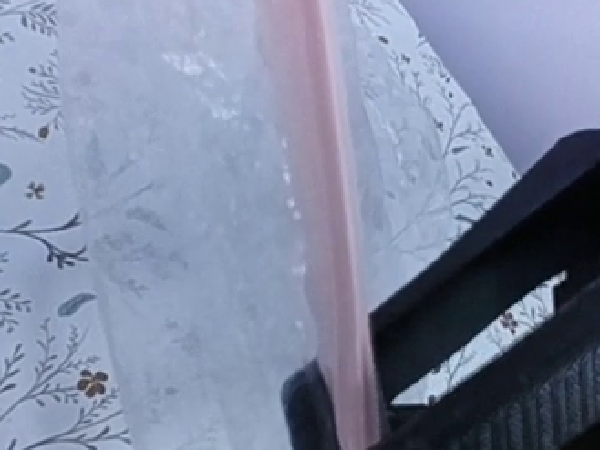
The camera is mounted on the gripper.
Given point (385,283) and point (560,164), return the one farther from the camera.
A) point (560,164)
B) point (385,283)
B
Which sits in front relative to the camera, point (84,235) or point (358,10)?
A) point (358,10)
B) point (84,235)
B
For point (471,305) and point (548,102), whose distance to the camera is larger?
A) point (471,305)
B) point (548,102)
B
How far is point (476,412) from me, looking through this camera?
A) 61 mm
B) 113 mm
A
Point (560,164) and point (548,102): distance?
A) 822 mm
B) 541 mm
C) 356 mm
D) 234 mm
B
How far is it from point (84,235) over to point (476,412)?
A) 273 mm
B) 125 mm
A
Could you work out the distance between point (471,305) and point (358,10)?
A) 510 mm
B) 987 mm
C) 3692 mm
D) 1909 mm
A
